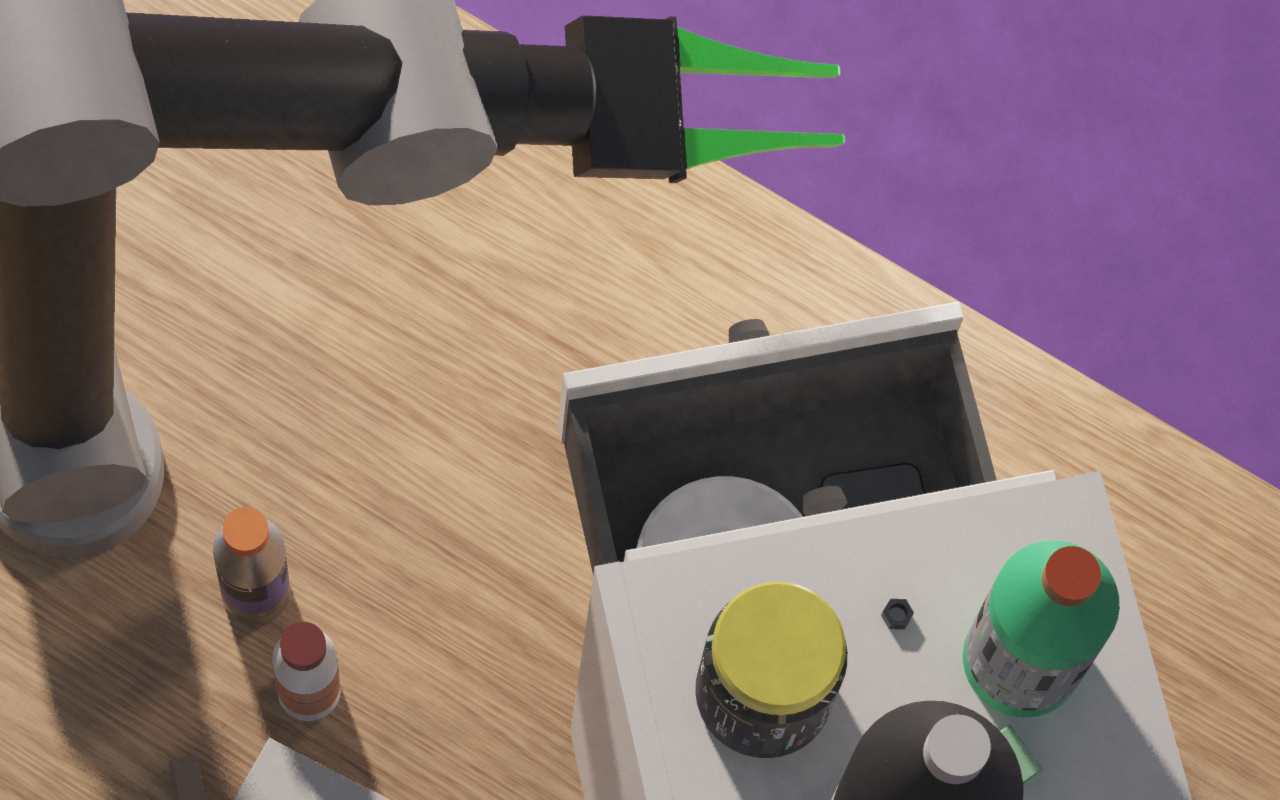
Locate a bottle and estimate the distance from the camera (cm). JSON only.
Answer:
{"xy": [306, 672], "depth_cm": 217.1}

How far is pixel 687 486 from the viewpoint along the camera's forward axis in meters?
2.157

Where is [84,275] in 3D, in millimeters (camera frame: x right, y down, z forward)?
(-323, -72, 1923)

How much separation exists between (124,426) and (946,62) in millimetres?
1297

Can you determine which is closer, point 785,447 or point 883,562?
point 883,562

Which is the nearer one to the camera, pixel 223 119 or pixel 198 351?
pixel 223 119

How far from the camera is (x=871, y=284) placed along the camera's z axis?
94.39 inches

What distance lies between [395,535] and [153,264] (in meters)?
0.269

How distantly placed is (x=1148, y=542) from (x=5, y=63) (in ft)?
3.182

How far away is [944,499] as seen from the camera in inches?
77.36

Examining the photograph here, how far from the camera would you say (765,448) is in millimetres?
2202

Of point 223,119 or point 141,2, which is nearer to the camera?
point 223,119

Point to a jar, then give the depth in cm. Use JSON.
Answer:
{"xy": [771, 669], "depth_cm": 180.0}

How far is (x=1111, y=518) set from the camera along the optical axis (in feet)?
6.393

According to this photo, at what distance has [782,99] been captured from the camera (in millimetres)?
3239

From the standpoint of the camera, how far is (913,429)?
2213mm

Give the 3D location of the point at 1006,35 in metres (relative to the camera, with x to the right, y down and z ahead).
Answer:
(0.364, -0.362, 3.279)

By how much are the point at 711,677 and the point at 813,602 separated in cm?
7.0

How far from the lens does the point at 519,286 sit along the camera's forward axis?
7.812 feet
